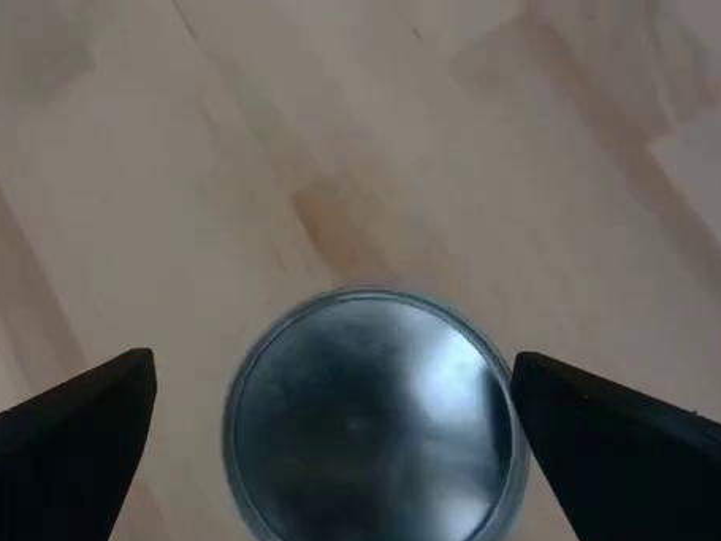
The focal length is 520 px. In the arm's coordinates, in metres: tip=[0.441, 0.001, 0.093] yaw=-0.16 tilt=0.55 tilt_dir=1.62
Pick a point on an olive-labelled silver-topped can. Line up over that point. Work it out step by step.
Olive-labelled silver-topped can: at (344, 413)
Going straight down, the gripper lands at: (348, 380)
Error right in the image: about -0.002 m
Error up in the image: about -0.007 m
Image right, in the arm's axes = (cos(yaw), sin(yaw)) = (cos(-0.16), sin(-0.16)) = (0.987, -0.159)
Image up, in the arm's axes = (-sin(yaw), cos(yaw)) = (0.159, 0.987)
Move = error right * image right + error up * image up = -0.002 * (0.987, -0.159) + (-0.007) * (0.159, 0.987) = (-0.003, -0.007) m
New position = tip + move = (0.441, 0.001) + (-0.003, -0.007) = (0.438, -0.006) m
Length of the move = sqrt((-0.003)^2 + (-0.007)^2) = 0.008 m
Lined up to begin with (within 0.02 m)? 0.008 < 0.02, so yes
